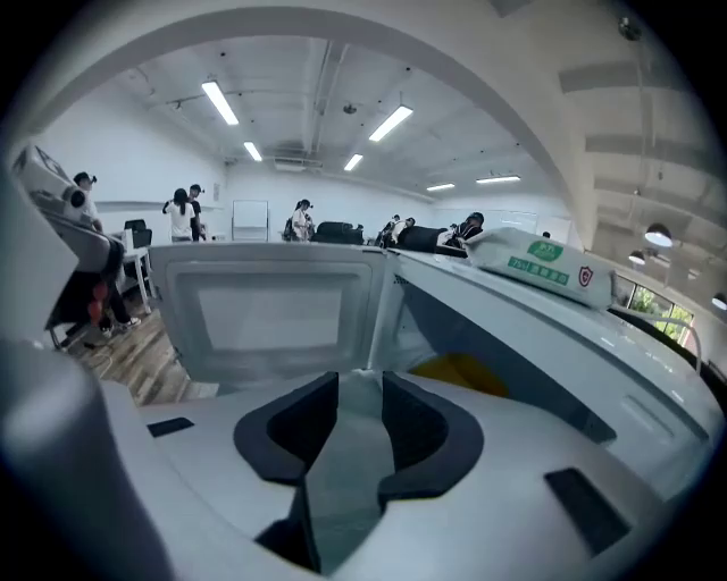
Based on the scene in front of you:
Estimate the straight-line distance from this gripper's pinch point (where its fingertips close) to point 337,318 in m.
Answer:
0.17

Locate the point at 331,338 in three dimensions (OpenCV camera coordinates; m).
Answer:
(-0.051, 0.088, 0.288)

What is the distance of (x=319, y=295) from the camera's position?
249 millimetres

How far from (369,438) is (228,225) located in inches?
253.91

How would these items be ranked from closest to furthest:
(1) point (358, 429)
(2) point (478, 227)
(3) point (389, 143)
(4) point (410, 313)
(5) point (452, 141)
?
(1) point (358, 429) < (4) point (410, 313) < (2) point (478, 227) < (5) point (452, 141) < (3) point (389, 143)

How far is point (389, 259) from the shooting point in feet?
0.83

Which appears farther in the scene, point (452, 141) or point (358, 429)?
point (452, 141)

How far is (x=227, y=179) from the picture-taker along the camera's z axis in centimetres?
418.7

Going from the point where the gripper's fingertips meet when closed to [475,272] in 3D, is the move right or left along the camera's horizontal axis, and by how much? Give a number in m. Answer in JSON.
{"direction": "right", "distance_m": 0.125}

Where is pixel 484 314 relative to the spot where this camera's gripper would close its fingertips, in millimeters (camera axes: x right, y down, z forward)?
(102, -32, 9)

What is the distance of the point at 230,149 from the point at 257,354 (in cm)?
608.1

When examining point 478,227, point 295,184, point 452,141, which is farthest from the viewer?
point 295,184

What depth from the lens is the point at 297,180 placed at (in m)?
4.80

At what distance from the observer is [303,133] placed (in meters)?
3.27

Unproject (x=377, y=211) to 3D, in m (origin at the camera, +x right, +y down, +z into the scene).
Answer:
(0.578, -2.630, 5.621)

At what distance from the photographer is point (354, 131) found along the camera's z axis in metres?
3.38

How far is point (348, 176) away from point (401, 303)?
610.6cm

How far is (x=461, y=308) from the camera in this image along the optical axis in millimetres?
138

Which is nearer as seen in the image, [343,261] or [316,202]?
[343,261]

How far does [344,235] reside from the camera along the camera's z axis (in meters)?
1.68

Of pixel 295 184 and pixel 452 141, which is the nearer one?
pixel 452 141

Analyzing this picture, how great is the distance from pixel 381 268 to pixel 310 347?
17.9 cm

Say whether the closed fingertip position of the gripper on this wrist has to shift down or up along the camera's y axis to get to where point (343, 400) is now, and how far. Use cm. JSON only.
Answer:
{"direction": "down", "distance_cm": 14.6}

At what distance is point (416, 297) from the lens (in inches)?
11.89

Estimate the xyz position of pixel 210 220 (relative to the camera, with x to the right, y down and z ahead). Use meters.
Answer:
(-4.442, -1.992, 3.941)

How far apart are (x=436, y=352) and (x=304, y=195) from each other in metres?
5.90

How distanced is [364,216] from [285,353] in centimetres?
586.6
